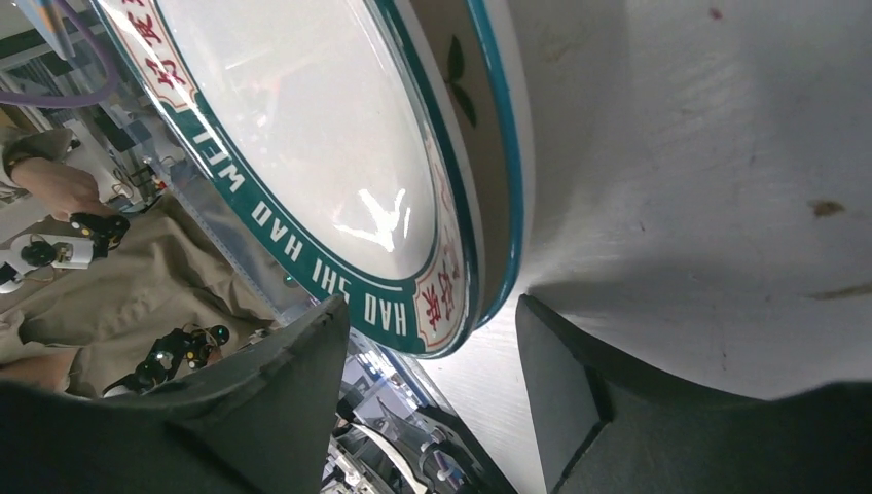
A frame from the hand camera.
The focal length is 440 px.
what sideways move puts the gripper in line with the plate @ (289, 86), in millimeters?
Left 47 millimeters

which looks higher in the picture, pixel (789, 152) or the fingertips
Pixel (789, 152)

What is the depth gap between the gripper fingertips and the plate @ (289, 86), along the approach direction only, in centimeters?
5.7 centimeters

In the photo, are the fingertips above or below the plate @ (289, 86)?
Below

